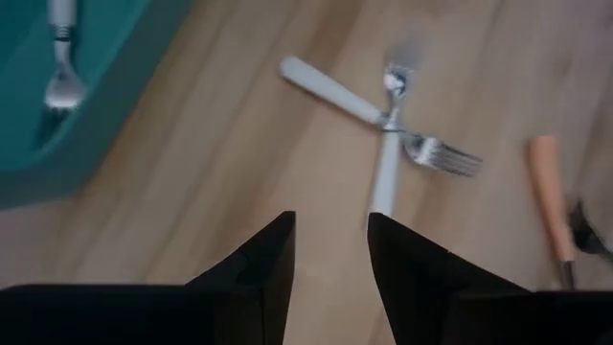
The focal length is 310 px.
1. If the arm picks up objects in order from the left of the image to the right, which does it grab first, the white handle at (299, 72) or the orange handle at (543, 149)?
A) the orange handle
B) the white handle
B
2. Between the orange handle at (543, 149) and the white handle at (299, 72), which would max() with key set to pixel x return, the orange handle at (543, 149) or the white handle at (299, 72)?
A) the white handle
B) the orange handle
B
